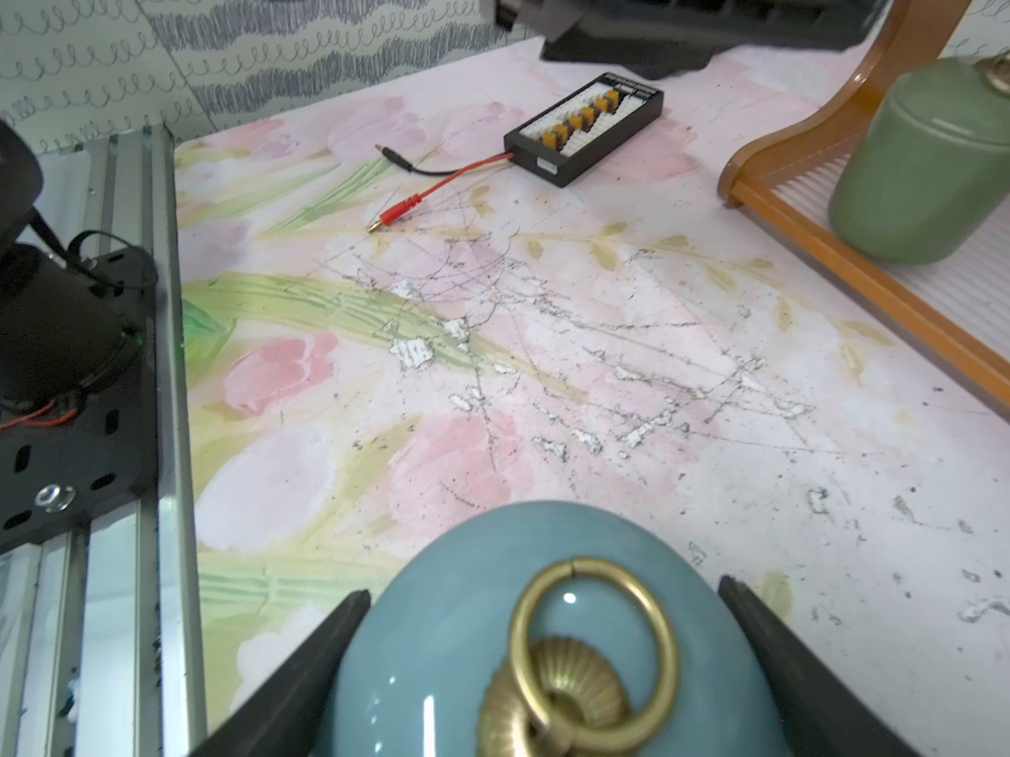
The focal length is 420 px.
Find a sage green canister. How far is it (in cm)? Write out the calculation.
Position in the image: (971, 117)
Edge pixels: (884, 100), (999, 203)
Apparent size = √((999 - 884)² + (203 - 100)²) = 154 px
Physical size ≈ 7.6 cm
Distance = focal length · physical size / apparent size = 420 · 7.6 / 154 = 20.7 cm
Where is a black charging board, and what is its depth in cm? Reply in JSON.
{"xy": [545, 161], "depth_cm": 33.4}
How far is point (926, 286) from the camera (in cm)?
26.1
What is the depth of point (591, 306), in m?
0.272
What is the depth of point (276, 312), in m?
0.281
